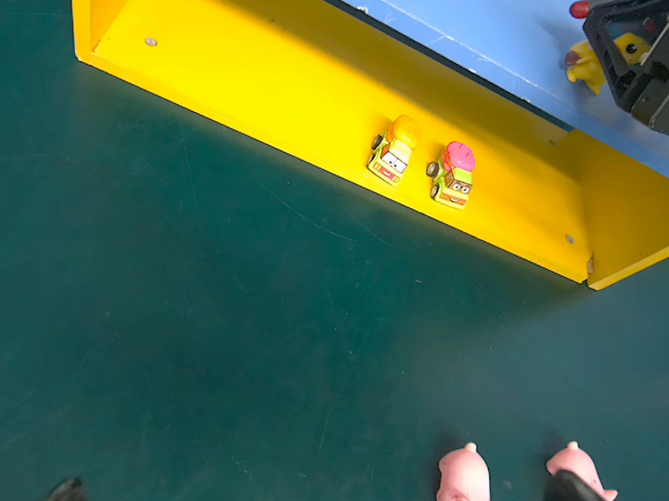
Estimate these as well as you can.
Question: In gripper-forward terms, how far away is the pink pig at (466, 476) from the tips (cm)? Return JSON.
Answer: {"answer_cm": 12.2}

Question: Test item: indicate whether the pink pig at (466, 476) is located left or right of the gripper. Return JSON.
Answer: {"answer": "right"}

